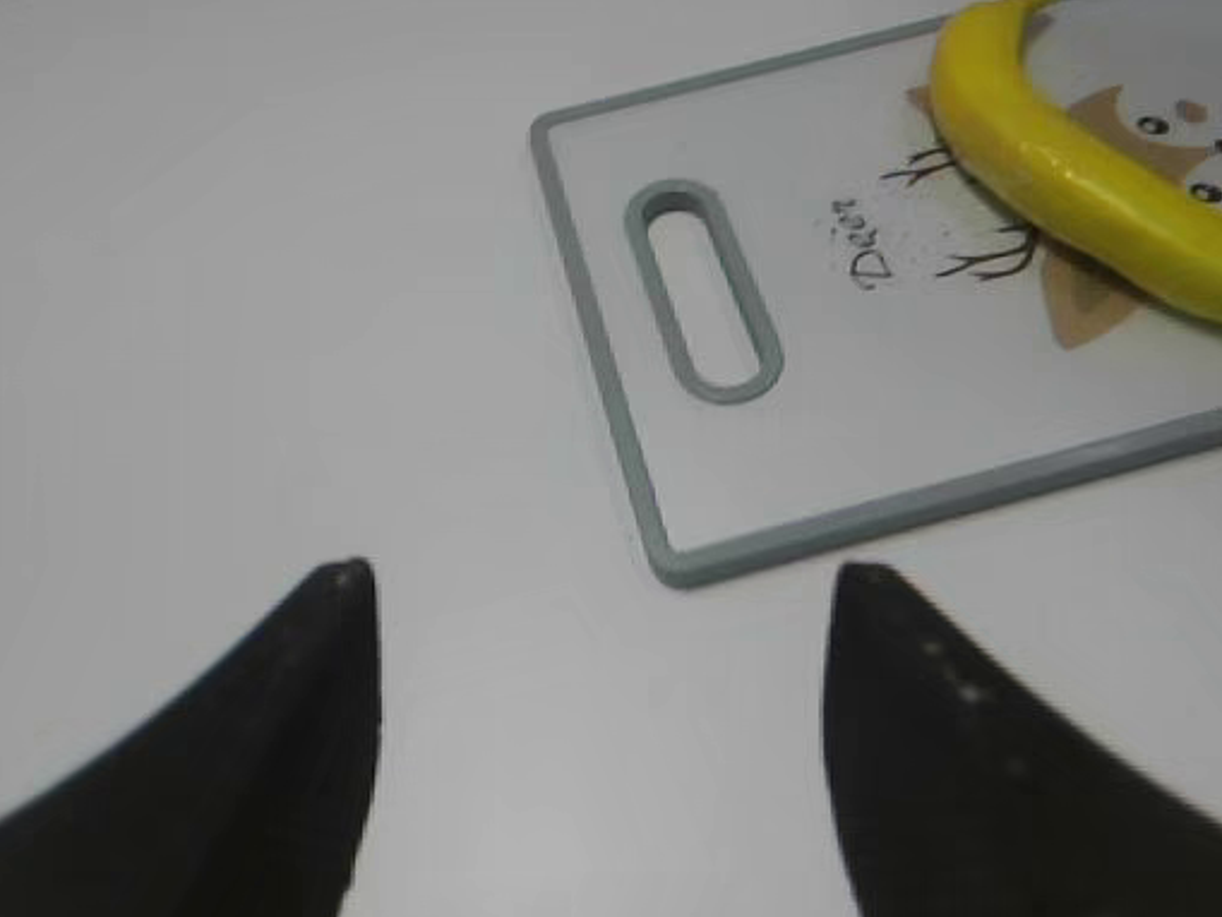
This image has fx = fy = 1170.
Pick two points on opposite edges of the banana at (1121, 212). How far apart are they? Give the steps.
Real span: about 15.7 cm
Edges: (955, 14), (1213, 321)
Span in pixels = sqrt((1213 - 955)^2 + (321 - 14)^2) = 401 px
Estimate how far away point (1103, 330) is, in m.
0.41
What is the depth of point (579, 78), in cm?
53.5
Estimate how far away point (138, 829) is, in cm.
7.2
